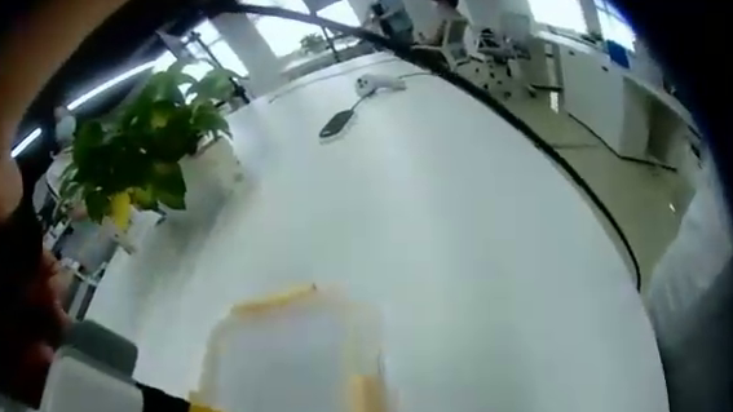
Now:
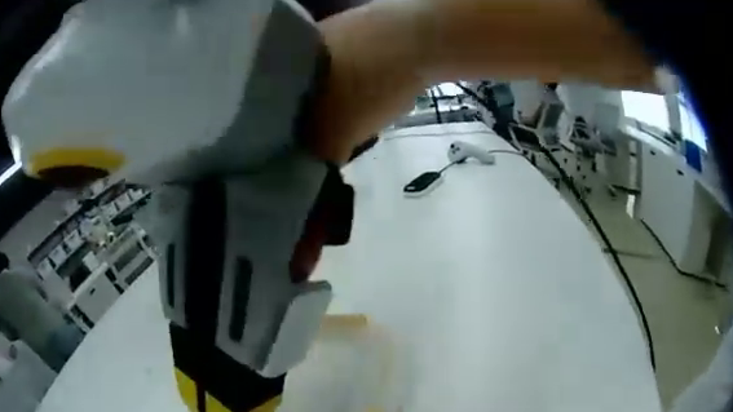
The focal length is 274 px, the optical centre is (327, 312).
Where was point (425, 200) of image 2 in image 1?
[344, 142]
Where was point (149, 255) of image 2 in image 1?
[90, 283]
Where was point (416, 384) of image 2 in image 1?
[388, 341]
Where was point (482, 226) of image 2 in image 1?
[411, 156]
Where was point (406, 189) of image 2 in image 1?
[321, 134]
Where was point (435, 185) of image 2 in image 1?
[350, 124]
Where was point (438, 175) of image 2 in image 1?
[352, 112]
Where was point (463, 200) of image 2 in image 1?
[383, 134]
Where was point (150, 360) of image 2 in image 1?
hidden
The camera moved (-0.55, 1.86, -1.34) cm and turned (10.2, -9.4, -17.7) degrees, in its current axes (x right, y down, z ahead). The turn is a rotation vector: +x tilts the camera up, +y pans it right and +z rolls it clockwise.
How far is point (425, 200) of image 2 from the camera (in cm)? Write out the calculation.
In image 1: (344, 142)
Lens distortion: too large to triangulate
Depth: about 43.4 cm
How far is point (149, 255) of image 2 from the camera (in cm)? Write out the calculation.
In image 1: (90, 283)
Lens distortion: too large to triangulate
Depth: about 248.0 cm
